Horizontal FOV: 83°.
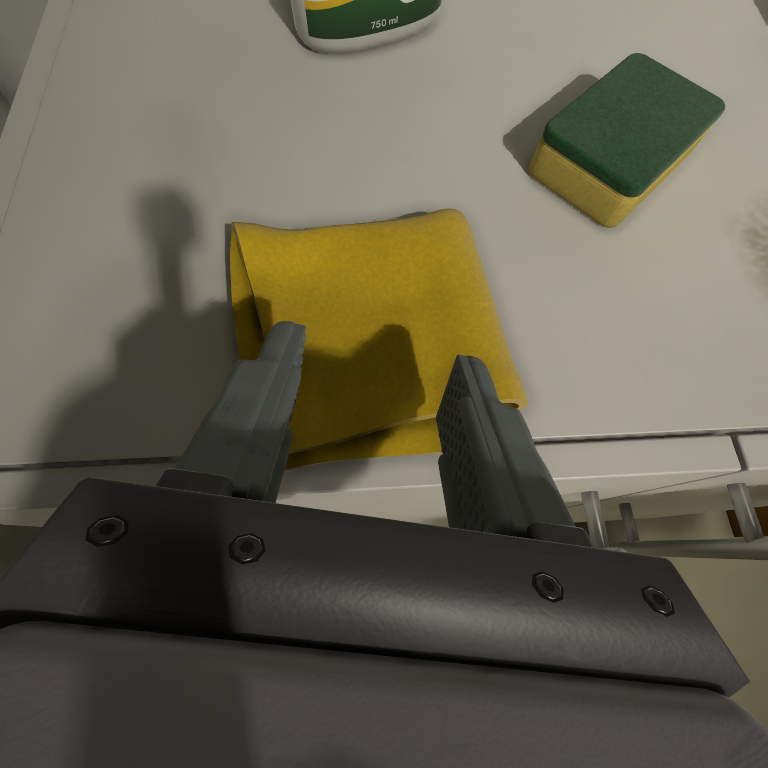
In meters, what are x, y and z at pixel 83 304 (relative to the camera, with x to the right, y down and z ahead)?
(-0.159, -0.042, 0.228)

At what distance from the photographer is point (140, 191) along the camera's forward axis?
256 millimetres

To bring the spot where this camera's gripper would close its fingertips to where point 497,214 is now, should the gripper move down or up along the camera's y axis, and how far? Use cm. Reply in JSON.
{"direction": "up", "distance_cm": 9.7}

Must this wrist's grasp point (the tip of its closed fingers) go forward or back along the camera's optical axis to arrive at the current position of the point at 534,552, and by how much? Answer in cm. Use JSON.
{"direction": "back", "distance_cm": 8.5}

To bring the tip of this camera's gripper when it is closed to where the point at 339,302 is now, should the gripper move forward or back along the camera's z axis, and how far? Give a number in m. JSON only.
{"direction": "forward", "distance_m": 0.056}

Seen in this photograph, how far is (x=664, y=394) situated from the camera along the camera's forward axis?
0.715ft

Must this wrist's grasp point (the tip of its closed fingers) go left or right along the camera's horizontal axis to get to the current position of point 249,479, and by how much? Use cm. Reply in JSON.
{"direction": "left", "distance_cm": 2.2}

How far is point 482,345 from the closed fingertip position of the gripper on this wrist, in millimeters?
64

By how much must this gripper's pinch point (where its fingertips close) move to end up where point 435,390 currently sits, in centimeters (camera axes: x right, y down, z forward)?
(2.6, 0.6, 3.7)

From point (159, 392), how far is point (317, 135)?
0.611ft

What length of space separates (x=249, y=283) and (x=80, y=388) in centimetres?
9.8

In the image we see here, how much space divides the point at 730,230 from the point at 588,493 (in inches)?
6.94

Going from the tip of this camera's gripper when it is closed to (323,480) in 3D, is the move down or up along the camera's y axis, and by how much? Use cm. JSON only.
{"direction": "down", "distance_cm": 4.8}

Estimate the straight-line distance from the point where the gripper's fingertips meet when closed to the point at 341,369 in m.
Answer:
0.047

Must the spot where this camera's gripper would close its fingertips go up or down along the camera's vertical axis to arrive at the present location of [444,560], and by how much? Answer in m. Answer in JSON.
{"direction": "down", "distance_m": 0.029}

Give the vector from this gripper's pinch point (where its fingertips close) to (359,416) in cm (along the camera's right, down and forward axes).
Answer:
(-0.7, 1.8, 3.4)

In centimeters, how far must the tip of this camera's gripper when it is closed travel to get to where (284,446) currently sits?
4.4

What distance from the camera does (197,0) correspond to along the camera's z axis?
0.320m

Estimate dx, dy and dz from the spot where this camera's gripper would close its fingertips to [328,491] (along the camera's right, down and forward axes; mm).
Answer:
(-22, 53, 46)

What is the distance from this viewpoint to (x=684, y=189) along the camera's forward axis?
266mm
